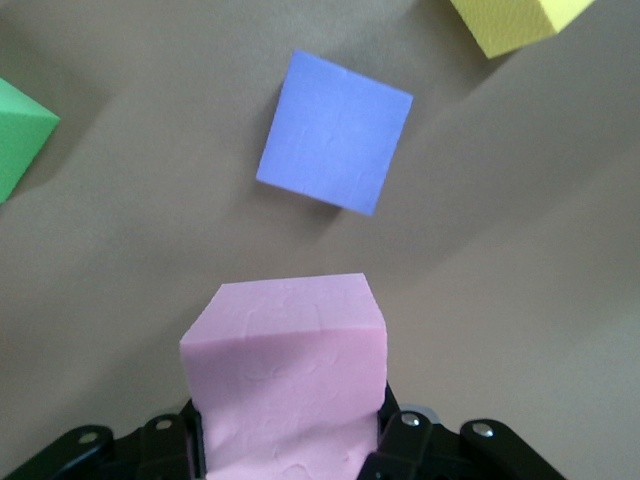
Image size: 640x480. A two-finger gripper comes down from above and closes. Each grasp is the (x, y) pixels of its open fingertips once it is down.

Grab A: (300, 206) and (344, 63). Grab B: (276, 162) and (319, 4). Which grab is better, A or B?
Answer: A

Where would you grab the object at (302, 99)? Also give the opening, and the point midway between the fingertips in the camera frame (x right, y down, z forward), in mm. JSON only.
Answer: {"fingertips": [[252, 111], [394, 162]], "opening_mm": 80, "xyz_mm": [2, -54, 204]}

